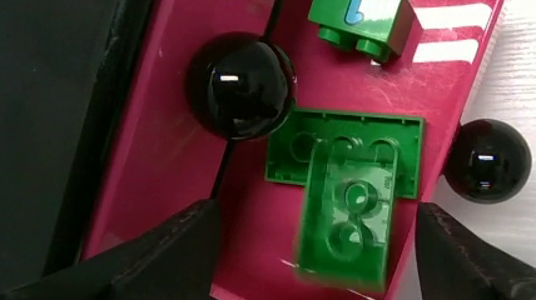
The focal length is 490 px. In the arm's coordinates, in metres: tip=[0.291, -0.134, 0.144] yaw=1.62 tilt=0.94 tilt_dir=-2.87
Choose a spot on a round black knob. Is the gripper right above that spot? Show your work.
Round black knob: at (487, 168)
Spot straight below the gripper: (347, 204)
Error right in the picture ≈ 0.051 m
Error up in the picture ≈ 0.014 m
Picture right, in the arm's axes = (cos(yaw), sin(yaw)) = (cos(1.62), sin(1.62)) = (-0.049, 0.999)
Picture up, in the arm's axes = (-sin(yaw), cos(yaw)) = (-0.999, -0.049)
Move = error right × picture right + error up × picture up = 0.051 × (-0.049, 0.999) + 0.014 × (-0.999, -0.049) = (-0.016, 0.050) m
Target = tip + move = (0.291, -0.134) + (-0.016, 0.050) = (0.275, -0.084) m
Length of the move = √((-0.016)² + 0.050²) = 0.052 m
Lined up (within 0.02 m)? 0.052 ≥ 0.02, so no
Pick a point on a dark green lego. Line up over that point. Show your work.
Dark green lego: at (343, 245)
Spot straight below the gripper: (347, 204)
Error right in the picture ≈ -0.001 m
Error up in the picture ≈ -0.015 m
Picture right, in the arm's axes = (cos(yaw), sin(yaw)) = (cos(1.62), sin(1.62)) = (-0.049, 0.999)
Picture up, in the arm's axes = (-sin(yaw), cos(yaw)) = (-0.999, -0.049)
Move = error right × picture right + error up × picture up = -0.001 × (-0.049, 0.999) + (-0.015) × (-0.999, -0.049) = (0.015, 0.000) m
Target = tip + move = (0.291, -0.134) + (0.015, 0.000) = (0.306, -0.134) m
Length of the move = √(0.015² + 0.000²) = 0.015 m
Lined up before moving (within 0.02 m)? 0.015 < 0.02, so yes
